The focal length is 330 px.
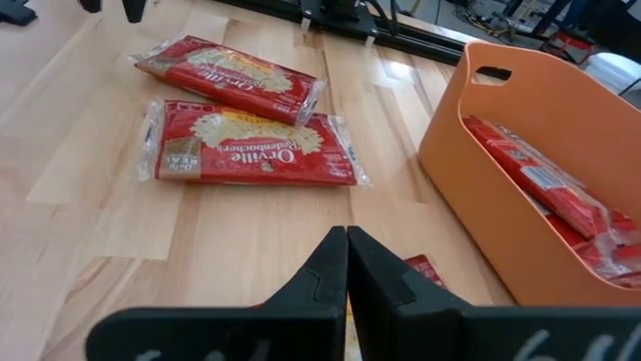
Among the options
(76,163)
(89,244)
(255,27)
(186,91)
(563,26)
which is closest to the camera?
(89,244)

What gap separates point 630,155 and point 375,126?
24.5 centimetres

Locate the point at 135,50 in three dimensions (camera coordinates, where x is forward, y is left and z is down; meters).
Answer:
(0.333, 0.189, -0.136)

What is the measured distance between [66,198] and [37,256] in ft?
0.14

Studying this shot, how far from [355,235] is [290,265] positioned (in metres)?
0.14

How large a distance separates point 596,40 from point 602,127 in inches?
163.34

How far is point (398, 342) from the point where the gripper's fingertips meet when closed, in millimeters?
52

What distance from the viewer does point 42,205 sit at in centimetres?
20.2

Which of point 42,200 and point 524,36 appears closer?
point 42,200

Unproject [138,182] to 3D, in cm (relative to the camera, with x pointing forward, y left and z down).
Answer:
(23.4, 13.0, 0.0)

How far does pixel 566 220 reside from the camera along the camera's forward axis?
26.3 centimetres

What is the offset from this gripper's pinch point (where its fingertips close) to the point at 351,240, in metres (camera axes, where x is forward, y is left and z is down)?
(-0.017, 0.001, -0.002)

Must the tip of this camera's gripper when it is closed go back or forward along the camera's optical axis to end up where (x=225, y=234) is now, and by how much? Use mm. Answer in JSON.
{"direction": "forward", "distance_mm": 118}

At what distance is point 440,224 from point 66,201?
0.29 metres

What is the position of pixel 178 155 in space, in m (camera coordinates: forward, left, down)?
(0.243, 0.105, -0.020)

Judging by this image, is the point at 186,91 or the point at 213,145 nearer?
the point at 213,145

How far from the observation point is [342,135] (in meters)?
0.34

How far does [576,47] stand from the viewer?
333.0cm

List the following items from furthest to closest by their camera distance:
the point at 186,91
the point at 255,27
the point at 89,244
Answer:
the point at 255,27 → the point at 186,91 → the point at 89,244

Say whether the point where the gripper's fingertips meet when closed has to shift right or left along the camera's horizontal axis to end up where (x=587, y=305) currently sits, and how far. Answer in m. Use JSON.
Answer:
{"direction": "right", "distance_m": 0.169}

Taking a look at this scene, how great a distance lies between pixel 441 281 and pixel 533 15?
14.653 ft

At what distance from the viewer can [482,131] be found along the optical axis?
331mm

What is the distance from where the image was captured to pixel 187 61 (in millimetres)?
310

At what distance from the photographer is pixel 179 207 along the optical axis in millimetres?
230

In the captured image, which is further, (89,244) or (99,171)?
(99,171)

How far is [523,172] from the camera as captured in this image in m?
0.29

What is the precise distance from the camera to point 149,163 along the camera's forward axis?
0.812ft
